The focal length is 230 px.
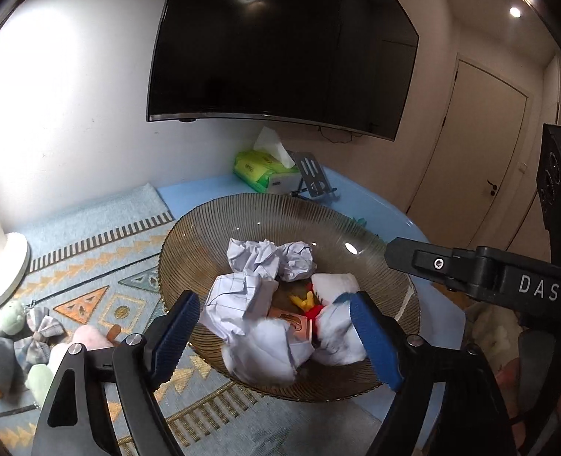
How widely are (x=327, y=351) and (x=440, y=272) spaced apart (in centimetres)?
11.0

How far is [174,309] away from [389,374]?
92 millimetres

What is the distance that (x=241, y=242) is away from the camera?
0.24 meters

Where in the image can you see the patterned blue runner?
(101,252)

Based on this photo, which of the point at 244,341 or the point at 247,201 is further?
the point at 247,201

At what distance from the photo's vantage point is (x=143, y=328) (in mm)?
177

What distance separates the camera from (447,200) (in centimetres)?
178.0

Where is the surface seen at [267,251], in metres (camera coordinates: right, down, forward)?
(-0.014, 0.025, 0.241)

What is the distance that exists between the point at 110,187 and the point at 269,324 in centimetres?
36.4

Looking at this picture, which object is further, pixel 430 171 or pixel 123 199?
pixel 430 171

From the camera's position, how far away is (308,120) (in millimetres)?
432

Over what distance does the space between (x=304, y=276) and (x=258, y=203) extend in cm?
11.1

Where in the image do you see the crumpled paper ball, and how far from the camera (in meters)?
(261, 341), 0.134 meters

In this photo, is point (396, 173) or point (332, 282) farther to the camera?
point (396, 173)

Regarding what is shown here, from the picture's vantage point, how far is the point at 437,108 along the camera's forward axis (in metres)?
1.32

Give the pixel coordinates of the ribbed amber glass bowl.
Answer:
[209, 237]

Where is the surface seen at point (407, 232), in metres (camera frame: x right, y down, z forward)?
(0.224, 0.008, 0.356)

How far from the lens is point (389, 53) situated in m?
0.48

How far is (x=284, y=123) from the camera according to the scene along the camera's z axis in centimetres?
51.6

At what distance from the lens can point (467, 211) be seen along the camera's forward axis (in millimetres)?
1657
